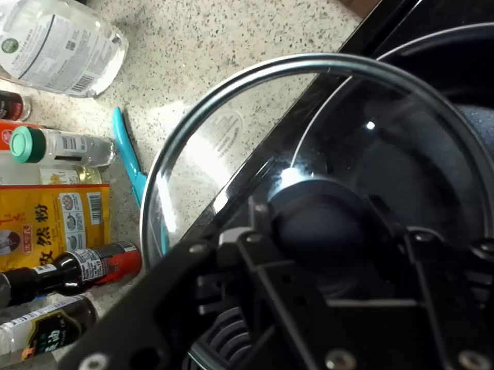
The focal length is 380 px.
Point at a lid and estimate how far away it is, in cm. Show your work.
Position in the image: (29, 139)
Edges: (27, 126), (27, 162)
Size in pixels = 162 - 126 = 36 px
Actual size ≈ 3.9 cm
Distance = focal length · actual size / size in pixels = 380 · 3.9 / 36 = 41.2 cm
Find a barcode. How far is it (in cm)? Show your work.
Position in the image: (93, 196)
Edges: (93, 193), (96, 224)
Size in pixels = √((96 - 93)² + (224 - 193)²) = 31 px
Actual size ≈ 4.1 cm
Distance = focal length · actual size / size in pixels = 380 · 4.1 / 31 = 50.3 cm
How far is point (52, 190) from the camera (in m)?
0.442
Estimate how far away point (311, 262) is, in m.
0.153
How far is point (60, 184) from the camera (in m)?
0.451
